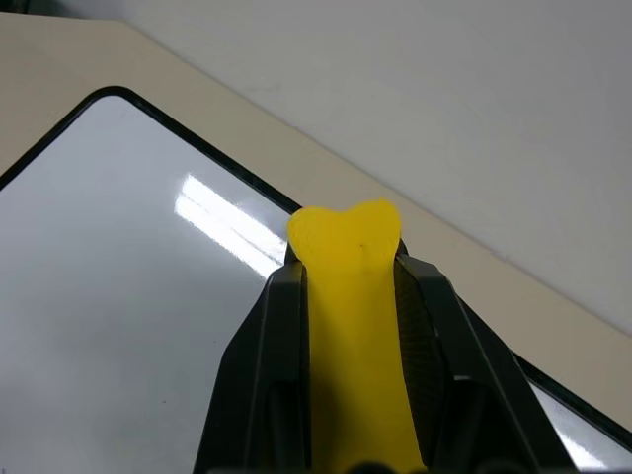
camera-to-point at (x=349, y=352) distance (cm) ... 9.2
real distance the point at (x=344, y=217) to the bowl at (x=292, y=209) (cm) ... not in view
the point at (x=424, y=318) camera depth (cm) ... 7.1
